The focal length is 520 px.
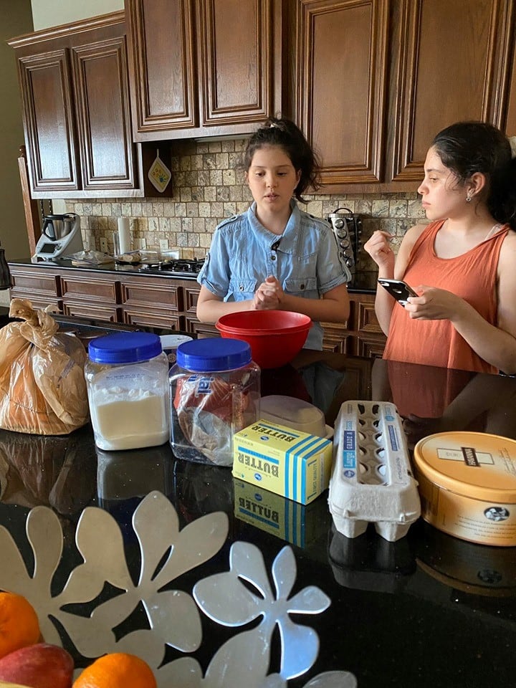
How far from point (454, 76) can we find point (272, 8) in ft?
3.30

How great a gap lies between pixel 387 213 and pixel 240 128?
3.11ft

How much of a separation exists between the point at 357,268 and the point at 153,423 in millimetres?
2380

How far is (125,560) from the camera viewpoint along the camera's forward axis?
0.52 meters

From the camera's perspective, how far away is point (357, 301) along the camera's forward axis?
2609 mm

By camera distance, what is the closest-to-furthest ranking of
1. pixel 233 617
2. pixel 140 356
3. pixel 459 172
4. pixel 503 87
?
pixel 233 617 → pixel 140 356 → pixel 459 172 → pixel 503 87

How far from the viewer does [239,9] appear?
2742mm

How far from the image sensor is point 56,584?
549mm

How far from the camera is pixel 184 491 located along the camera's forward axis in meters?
0.72

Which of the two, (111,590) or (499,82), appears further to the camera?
(499,82)

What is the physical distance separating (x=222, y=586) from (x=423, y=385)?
0.76 meters

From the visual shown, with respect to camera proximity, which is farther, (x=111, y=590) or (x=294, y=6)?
(x=294, y=6)

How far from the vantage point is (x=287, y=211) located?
164cm

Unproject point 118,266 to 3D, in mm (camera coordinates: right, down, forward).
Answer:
(-935, -522, 3482)

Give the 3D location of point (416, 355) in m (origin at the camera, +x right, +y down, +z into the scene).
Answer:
(0.42, 0.03, 1.38)

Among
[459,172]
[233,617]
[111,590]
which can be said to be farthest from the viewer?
[459,172]

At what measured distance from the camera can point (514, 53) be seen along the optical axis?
7.25ft

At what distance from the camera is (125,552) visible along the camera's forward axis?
0.58 metres

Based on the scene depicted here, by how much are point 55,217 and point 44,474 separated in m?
3.41

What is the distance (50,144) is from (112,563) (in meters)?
3.92

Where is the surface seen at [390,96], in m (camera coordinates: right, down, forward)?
(0.63, -1.19, 2.49)

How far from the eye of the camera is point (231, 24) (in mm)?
2783

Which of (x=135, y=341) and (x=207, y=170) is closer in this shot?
(x=135, y=341)
